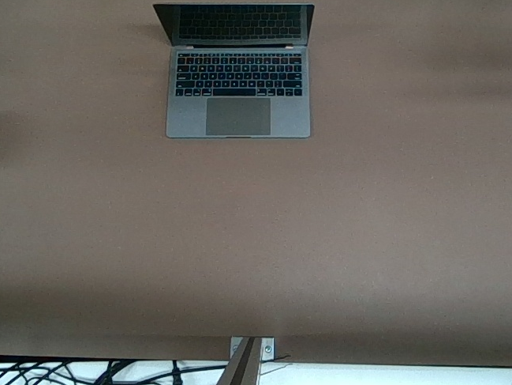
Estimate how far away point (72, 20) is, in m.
1.181
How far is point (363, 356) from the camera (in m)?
0.959
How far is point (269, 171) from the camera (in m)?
1.067
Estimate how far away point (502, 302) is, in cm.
98.7
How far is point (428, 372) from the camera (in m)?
0.952
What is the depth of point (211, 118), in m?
1.094
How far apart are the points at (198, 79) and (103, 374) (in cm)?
59.8
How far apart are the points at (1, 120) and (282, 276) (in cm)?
67.9
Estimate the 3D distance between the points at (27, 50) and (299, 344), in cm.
85.0
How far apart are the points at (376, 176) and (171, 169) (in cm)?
42.5
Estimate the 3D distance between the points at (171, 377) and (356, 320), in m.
0.357
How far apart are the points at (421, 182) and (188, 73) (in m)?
0.547
